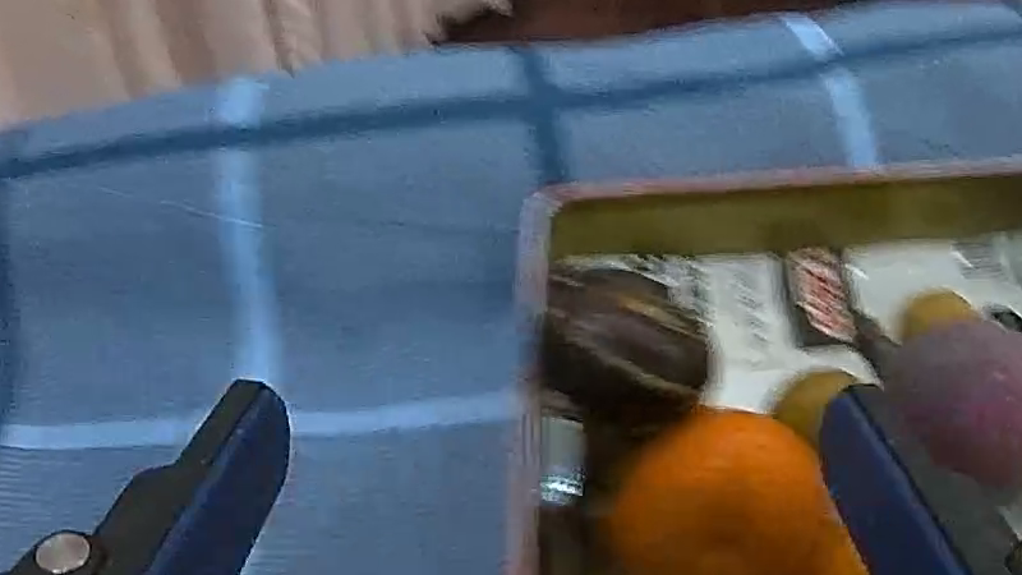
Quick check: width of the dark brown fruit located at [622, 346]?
3.6 cm

